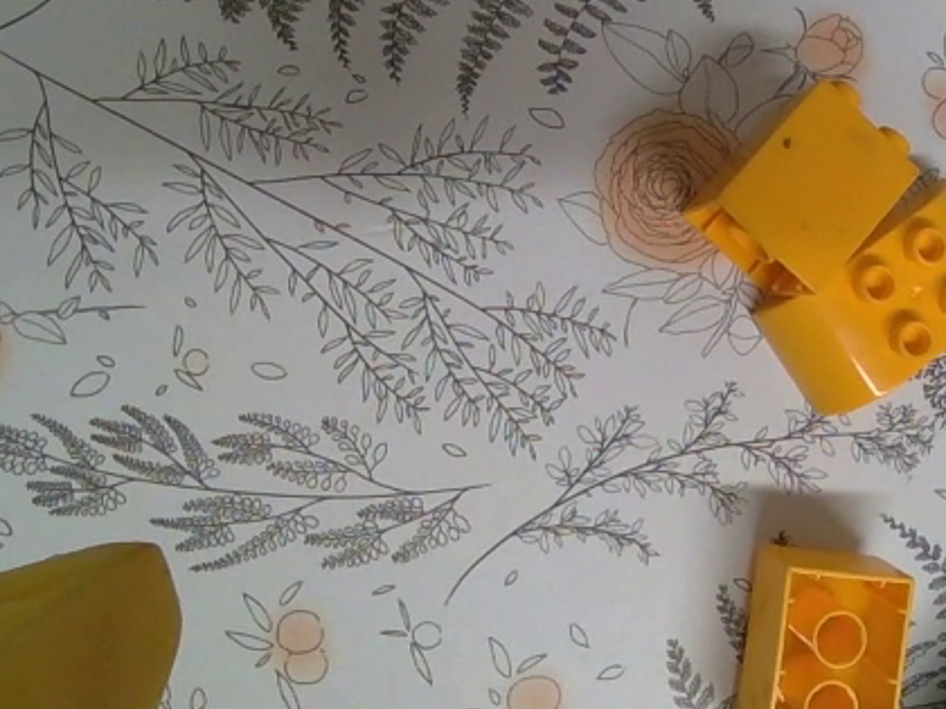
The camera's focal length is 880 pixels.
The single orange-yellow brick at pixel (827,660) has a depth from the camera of 199 mm.
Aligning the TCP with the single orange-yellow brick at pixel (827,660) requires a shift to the right.
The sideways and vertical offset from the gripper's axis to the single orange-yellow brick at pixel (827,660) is 51 mm to the right and 98 mm down.
